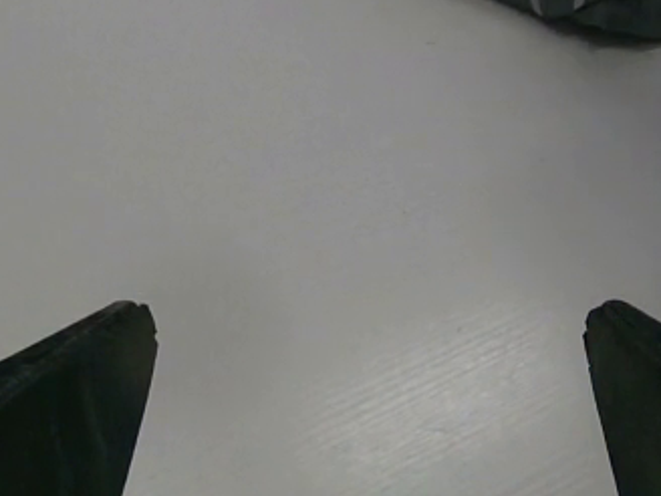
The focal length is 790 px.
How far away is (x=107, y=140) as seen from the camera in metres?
0.445

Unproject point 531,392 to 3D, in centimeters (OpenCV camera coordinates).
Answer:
(10.9, 7.8, 42.2)

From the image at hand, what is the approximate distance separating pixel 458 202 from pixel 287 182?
101mm

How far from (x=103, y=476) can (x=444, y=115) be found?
0.391 meters

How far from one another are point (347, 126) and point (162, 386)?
0.185 m

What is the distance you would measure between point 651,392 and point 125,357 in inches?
3.41

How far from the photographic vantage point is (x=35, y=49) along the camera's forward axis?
464 mm

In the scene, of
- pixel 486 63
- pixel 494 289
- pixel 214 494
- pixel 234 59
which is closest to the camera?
pixel 214 494

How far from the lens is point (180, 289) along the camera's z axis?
415 millimetres

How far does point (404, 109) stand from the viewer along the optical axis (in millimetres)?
485

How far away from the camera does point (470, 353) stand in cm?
42.5

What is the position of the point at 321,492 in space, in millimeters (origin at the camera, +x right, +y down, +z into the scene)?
(-4, 117, 383)

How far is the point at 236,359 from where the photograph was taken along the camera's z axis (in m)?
0.404

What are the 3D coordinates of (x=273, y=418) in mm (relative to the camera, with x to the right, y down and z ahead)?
(-27, 83, 394)

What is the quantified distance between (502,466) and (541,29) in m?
0.302

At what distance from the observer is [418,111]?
1.593 ft

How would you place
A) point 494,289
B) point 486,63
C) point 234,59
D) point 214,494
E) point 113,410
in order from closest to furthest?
1. point 113,410
2. point 214,494
3. point 494,289
4. point 234,59
5. point 486,63

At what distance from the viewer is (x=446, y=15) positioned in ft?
1.725

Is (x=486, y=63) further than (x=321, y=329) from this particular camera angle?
Yes

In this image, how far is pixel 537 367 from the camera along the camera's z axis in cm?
42.8

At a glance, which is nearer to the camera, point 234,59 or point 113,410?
point 113,410

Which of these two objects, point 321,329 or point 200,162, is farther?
point 200,162

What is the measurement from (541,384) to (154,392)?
202 millimetres
